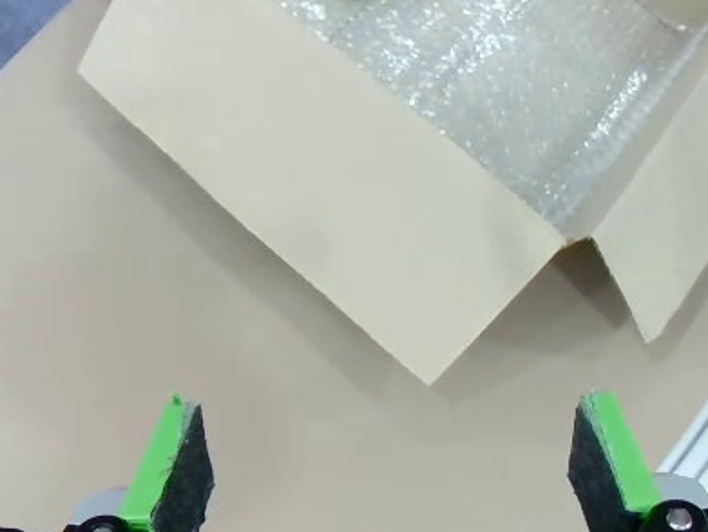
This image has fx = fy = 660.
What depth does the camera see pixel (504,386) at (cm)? Approx. 45.3 centimetres.
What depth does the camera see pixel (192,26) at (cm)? Approx. 40.2 centimetres.
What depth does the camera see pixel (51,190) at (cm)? Approx. 46.3 centimetres.
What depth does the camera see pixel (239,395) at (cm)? Approx. 44.7 centimetres.
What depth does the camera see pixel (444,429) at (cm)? Approx. 44.8 centimetres.
